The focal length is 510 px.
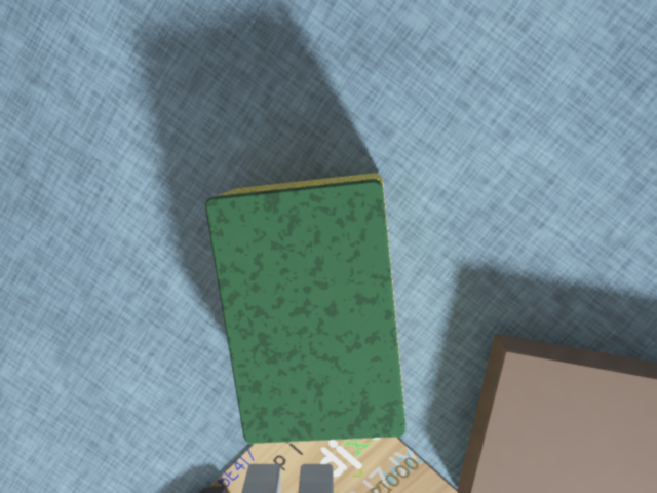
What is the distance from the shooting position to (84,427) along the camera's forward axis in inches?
10.62

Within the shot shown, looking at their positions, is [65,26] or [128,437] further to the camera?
[128,437]

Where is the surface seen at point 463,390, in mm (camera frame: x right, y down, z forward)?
(65, 69, 244)

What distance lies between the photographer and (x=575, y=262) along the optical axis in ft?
0.740

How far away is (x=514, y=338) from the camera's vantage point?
0.762ft

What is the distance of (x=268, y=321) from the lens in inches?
8.05

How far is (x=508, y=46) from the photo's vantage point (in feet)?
0.689

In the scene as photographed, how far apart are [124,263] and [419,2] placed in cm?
18.0

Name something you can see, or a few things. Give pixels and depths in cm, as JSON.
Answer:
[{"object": "sponge", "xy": [309, 309], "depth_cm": 20.2}, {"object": "box", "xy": [563, 422], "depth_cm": 22.1}]

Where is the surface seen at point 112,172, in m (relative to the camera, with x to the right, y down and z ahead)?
(-0.102, -0.035, 0.239)

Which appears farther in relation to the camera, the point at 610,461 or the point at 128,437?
the point at 128,437

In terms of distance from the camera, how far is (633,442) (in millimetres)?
219

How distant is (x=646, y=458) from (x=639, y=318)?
6.0 centimetres

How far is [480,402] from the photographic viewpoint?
0.239 metres

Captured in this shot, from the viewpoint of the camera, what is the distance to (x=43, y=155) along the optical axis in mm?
240

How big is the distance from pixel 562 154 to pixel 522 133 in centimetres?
2.0

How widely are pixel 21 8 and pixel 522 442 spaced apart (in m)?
0.296

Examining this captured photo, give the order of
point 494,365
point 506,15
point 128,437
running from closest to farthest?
point 506,15 < point 494,365 < point 128,437
